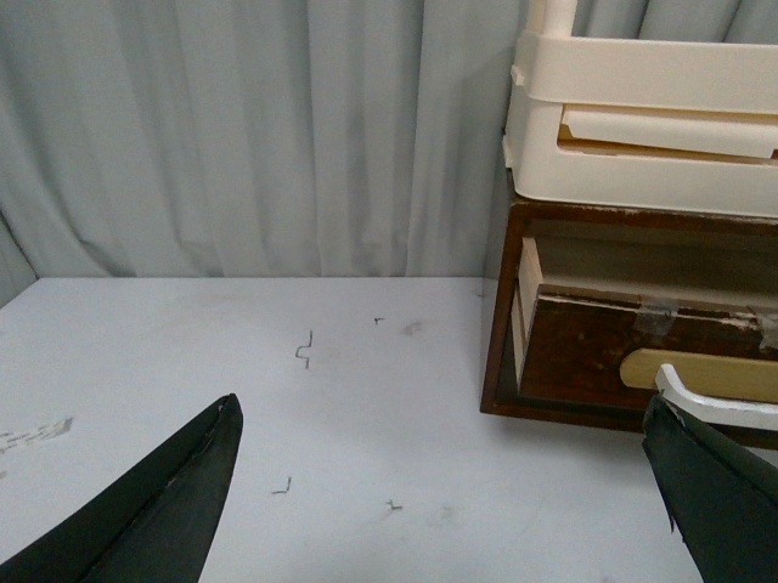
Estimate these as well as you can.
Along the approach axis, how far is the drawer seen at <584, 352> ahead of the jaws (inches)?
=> 6.3 inches
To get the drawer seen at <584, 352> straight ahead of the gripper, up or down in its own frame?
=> Down
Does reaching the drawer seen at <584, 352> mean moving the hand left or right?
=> Right
